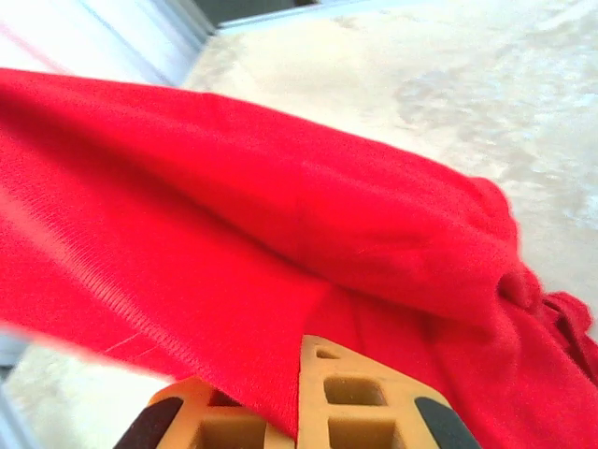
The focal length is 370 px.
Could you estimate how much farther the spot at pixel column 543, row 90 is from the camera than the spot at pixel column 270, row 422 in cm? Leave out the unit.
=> 27.9
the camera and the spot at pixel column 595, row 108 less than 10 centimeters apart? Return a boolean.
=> false
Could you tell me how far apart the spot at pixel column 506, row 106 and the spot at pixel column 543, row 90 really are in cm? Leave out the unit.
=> 3.2
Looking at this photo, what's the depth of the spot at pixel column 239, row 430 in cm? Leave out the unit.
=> 6.0
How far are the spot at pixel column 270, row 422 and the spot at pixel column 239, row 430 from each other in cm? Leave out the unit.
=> 0.7
